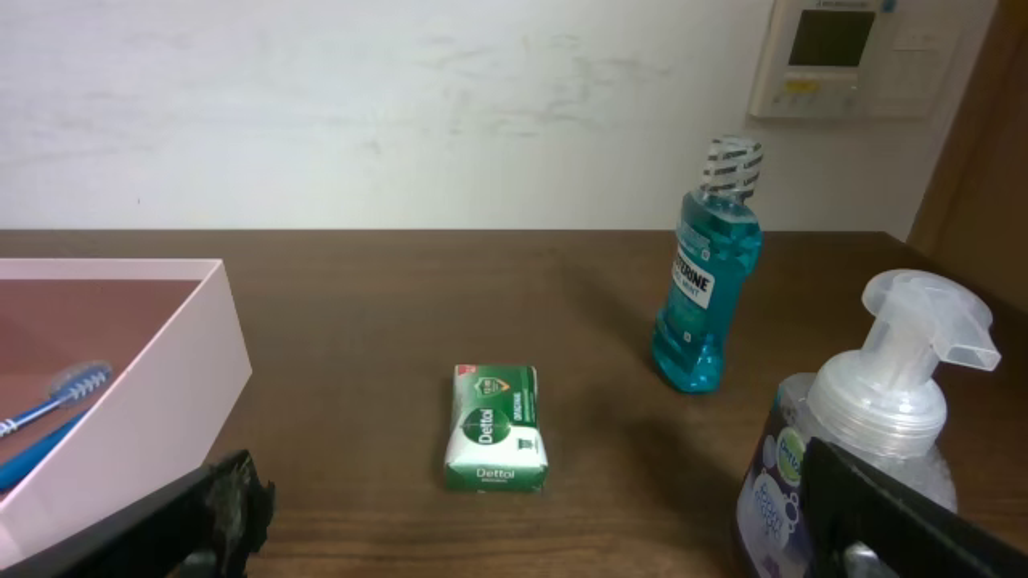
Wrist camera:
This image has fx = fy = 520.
the green packet width (real) ... 4.9 cm
lens-to-mouthwash bottle seen at (718, 233) distance ... 32.7 cm
